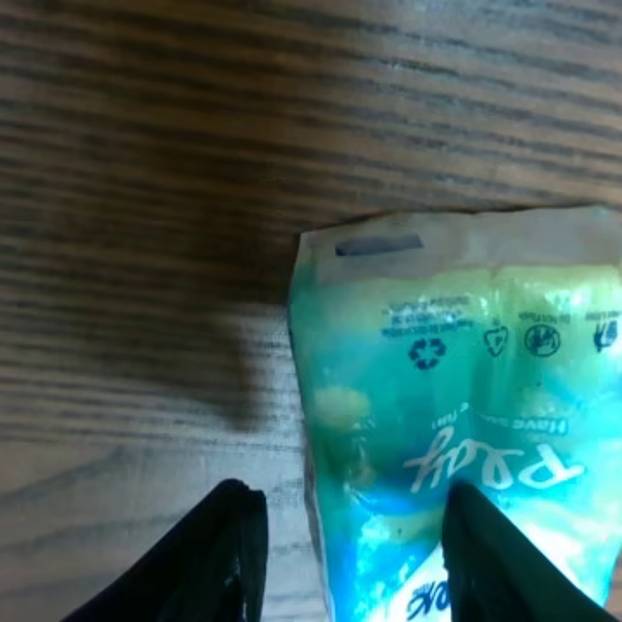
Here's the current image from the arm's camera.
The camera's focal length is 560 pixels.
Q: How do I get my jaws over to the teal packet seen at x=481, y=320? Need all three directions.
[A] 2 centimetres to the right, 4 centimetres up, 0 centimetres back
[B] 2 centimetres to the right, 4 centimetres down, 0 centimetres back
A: A
